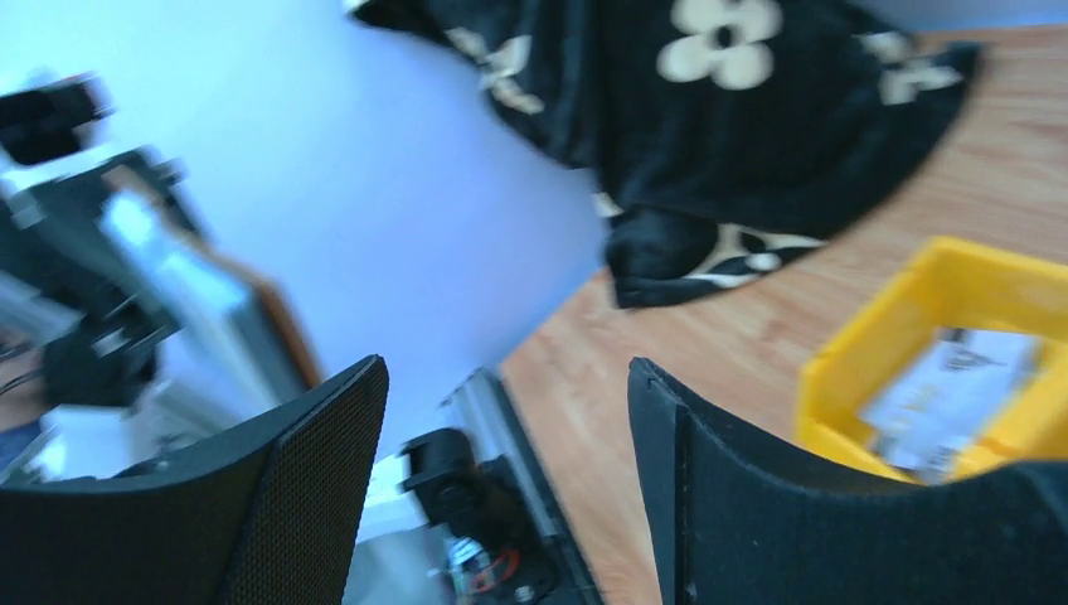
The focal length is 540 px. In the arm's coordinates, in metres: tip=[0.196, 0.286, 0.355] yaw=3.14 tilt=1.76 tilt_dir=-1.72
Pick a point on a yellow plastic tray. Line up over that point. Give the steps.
Yellow plastic tray: pixel (976, 286)
Where the gripper would land: below the image
Error right in the image ≈ 0.185 m
Error up in the image ≈ 0.202 m
Image right, in the arm's axes = (cos(yaw), sin(yaw)) = (cos(3.14), sin(3.14)) = (-1.000, 0.002)
Image up, in the arm's axes = (-sin(yaw), cos(yaw)) = (-0.002, -1.000)
Move = error right * image right + error up * image up = 0.185 * (-1.000, 0.002) + 0.202 * (-0.002, -1.000) = (-0.185, -0.202) m
Goal = tip + move = (0.196, 0.286) + (-0.185, -0.202) = (0.011, 0.084) m
Length of the move = sqrt((-0.185)^2 + (-0.202)^2) = 0.274 m
Lined up before the move (within 0.02 m)? 0.274 >= 0.02, so no
